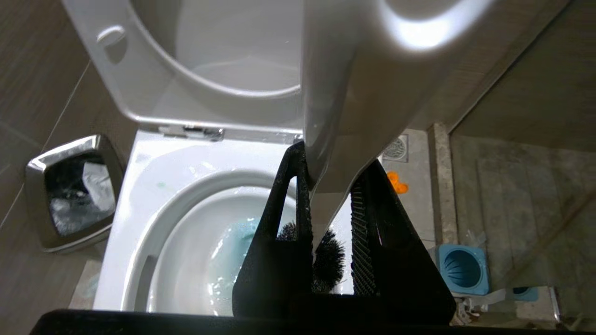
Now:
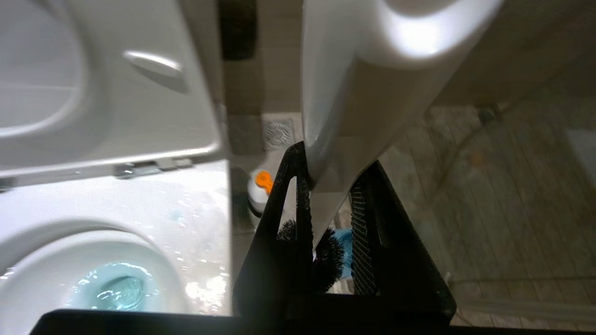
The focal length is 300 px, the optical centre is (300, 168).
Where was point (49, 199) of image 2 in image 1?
[241, 153]
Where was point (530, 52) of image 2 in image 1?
out of view
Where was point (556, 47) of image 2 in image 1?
out of view
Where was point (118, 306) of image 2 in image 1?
hidden
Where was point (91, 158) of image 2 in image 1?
[285, 127]
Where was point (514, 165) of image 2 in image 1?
out of view
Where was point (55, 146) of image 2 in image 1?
[270, 111]
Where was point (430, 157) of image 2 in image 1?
[551, 200]
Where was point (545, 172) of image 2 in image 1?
out of view
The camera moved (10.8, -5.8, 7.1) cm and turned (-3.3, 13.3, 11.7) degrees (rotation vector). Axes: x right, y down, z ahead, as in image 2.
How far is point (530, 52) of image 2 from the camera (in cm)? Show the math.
Same point in image 1: out of view, so can't triangulate
Depth ≈ 82.8 cm
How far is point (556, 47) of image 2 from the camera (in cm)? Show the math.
Same point in image 1: out of view, so can't triangulate
Depth ≈ 83.1 cm
